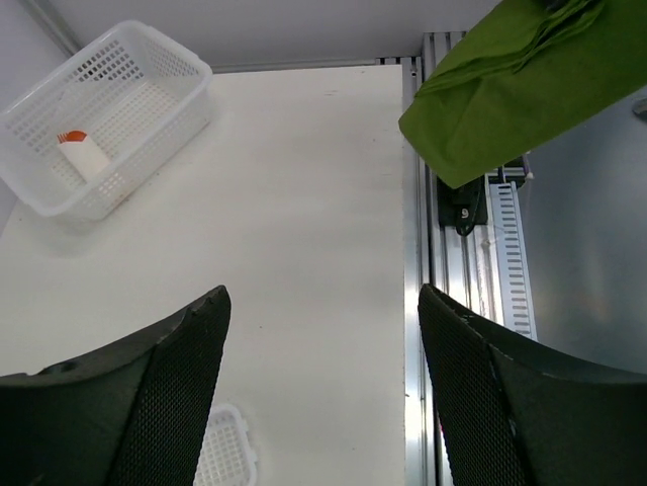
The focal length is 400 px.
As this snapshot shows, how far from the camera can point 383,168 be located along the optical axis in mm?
644

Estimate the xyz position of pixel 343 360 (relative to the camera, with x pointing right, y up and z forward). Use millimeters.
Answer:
(21, -158, 529)

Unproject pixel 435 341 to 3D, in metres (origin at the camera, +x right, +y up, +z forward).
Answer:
(0.034, -0.031, 0.126)

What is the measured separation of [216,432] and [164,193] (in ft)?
1.291

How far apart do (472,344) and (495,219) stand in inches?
21.14

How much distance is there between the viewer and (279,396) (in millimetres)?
520

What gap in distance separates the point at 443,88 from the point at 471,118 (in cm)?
1.9

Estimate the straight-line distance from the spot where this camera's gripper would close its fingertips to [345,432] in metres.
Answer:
0.410

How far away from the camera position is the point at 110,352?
0.085 metres

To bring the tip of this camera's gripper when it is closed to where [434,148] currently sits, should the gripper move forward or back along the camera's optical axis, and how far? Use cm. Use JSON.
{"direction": "forward", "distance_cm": 3.1}

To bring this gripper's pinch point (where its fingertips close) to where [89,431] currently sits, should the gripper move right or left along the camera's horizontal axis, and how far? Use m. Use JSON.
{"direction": "left", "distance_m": 0.036}

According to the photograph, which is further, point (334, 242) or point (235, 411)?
point (334, 242)

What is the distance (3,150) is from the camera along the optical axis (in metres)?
0.662

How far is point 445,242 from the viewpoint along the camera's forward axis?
0.577m

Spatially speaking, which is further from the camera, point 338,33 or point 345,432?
point 338,33

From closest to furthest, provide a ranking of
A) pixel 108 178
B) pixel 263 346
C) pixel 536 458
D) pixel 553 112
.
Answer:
pixel 536 458
pixel 553 112
pixel 263 346
pixel 108 178

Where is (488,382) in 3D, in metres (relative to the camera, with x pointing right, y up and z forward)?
(0.035, -0.030, 0.085)

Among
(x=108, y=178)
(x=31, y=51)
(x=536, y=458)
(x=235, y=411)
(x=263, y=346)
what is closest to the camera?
(x=536, y=458)

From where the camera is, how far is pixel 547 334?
511mm

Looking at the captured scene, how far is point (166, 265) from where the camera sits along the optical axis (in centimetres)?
61.5

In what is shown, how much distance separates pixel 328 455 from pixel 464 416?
1.463 ft

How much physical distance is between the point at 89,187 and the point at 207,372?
57.3cm

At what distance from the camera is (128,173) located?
64.1cm

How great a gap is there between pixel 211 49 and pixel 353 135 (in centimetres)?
38.3

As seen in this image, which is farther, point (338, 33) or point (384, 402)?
point (338, 33)

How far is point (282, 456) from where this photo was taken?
491 millimetres

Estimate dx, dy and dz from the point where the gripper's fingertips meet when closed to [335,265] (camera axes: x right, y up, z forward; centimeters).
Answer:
(1.3, -1.6, 43.5)
